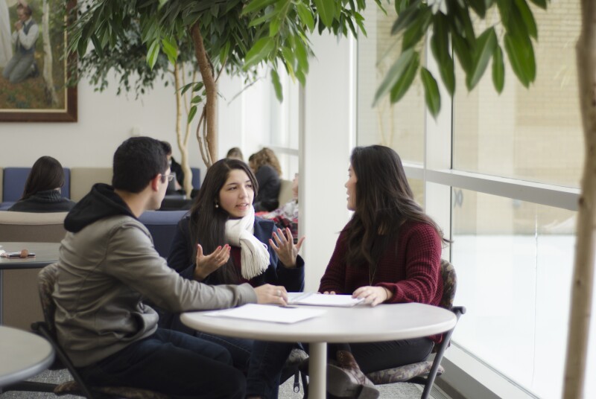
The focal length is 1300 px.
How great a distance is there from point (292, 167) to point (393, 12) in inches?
307

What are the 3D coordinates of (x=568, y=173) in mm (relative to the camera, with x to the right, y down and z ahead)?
(1017, -97, 4912)

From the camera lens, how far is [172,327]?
5036mm

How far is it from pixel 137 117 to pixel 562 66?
12.7 metres

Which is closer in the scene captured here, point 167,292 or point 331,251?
point 167,292

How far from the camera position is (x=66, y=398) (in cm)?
641

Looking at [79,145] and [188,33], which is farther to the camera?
[79,145]

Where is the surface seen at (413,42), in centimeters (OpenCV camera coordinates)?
(17, -23, 190)

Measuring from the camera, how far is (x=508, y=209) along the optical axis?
582cm

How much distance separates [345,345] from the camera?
14.0 feet

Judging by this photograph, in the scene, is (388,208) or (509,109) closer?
(388,208)

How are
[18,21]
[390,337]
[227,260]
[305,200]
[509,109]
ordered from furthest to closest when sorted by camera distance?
1. [18,21]
2. [305,200]
3. [509,109]
4. [227,260]
5. [390,337]

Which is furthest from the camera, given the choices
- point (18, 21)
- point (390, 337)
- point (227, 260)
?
point (18, 21)

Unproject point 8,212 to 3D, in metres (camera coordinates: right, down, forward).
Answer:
(-1.56, 0.07, 7.04)

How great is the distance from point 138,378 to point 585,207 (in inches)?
88.8

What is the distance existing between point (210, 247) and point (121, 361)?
1.35 metres

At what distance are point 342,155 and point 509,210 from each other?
2.90 meters

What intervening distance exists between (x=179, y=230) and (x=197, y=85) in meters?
1.57

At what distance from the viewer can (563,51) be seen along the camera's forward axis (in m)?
4.94

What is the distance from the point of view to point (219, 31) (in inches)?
215

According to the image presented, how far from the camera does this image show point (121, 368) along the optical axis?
3881mm

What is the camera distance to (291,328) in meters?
3.34

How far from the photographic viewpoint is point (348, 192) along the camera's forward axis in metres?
5.05
